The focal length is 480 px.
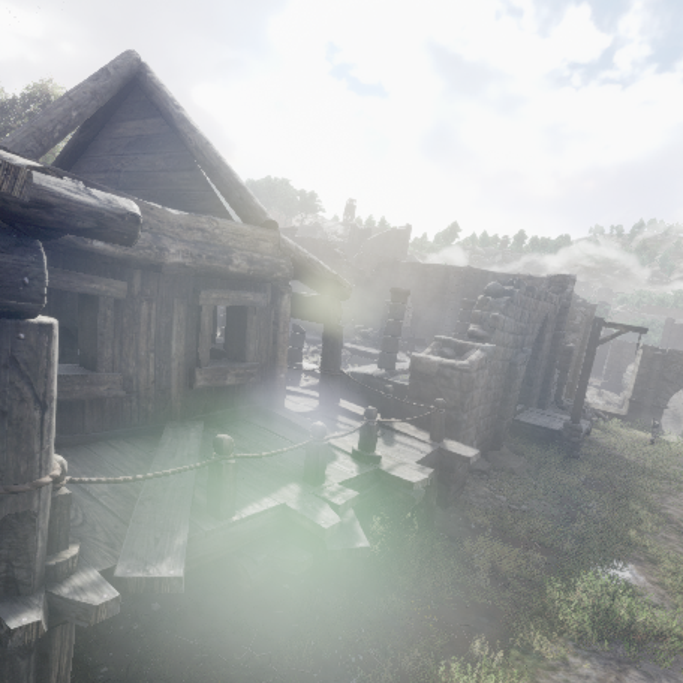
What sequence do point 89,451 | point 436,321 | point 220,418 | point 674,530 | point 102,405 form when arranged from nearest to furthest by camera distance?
1. point 89,451
2. point 102,405
3. point 220,418
4. point 674,530
5. point 436,321

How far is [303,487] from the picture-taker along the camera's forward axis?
5650 mm

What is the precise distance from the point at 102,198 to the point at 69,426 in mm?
3467

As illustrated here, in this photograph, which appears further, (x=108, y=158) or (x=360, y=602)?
(x=108, y=158)

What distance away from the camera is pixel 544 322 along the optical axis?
19.6 m

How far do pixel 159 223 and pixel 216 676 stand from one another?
5.32 meters

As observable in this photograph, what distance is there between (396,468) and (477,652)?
8.20ft

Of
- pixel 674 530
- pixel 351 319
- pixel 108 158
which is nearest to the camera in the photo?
pixel 108 158

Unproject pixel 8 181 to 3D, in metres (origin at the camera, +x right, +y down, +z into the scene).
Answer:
(-1.34, -0.64, 1.88)

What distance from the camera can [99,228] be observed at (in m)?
3.03

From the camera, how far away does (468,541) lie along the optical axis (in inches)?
342

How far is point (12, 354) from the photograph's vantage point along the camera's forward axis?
2865mm

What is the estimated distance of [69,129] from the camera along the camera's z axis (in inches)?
301

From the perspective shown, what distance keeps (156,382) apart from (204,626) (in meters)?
3.13

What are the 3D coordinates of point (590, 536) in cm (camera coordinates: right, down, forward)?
(521, 411, 1019)

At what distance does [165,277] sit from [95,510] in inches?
122

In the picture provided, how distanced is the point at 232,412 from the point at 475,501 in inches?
263

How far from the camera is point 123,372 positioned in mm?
5925

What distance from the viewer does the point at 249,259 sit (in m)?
7.25

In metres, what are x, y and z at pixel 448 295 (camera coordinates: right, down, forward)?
(8.88, -3.78, 40.57)

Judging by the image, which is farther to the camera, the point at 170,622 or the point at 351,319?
the point at 351,319

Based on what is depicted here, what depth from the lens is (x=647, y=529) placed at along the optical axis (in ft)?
35.4

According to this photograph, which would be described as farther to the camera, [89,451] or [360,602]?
[360,602]
